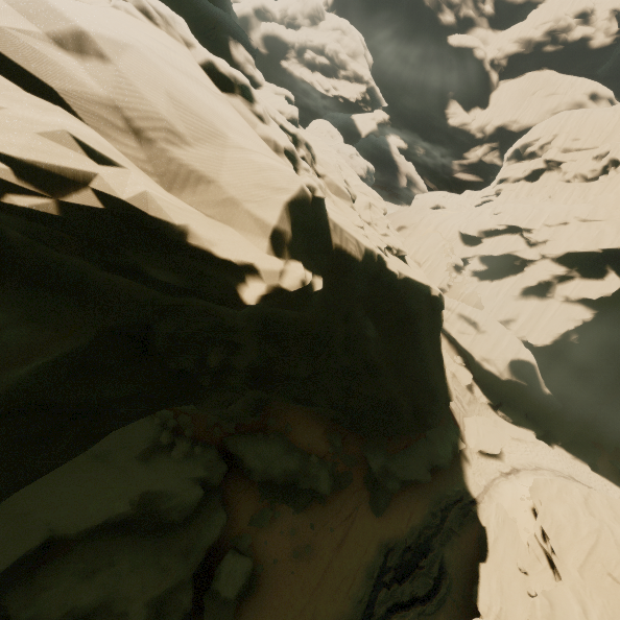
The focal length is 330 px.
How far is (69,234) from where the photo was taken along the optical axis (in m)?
4.46

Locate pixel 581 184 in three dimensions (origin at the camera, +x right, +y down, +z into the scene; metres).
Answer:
(34.47, -15.97, 41.63)

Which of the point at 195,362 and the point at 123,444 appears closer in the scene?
the point at 195,362

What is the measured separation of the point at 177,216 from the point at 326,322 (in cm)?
799

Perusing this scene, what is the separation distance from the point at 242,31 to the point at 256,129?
121ft

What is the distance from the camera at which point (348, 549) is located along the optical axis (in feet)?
56.4

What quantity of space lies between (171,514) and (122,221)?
13.5 m

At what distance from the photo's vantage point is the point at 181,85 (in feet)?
23.9

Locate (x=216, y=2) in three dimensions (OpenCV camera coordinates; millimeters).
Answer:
(-11902, -39263, 41574)

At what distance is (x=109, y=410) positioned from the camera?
6.65 meters

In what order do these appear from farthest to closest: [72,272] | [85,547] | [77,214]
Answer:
[85,547], [72,272], [77,214]

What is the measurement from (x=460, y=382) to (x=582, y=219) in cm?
2048

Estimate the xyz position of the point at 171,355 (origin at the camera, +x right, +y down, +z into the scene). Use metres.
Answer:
(-3.22, 1.05, 7.85)

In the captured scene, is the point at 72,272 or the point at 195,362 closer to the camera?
the point at 72,272

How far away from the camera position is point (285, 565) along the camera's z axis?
15.9 metres

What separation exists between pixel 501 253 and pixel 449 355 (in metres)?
12.5

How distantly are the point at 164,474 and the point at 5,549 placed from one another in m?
5.10

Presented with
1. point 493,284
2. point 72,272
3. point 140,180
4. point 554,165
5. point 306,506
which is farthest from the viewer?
point 554,165

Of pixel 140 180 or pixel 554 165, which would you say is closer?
pixel 140 180

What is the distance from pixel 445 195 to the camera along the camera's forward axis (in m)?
55.5

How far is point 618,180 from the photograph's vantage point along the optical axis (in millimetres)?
36546

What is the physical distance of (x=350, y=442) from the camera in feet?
64.2

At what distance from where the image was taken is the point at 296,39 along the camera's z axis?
6729 centimetres
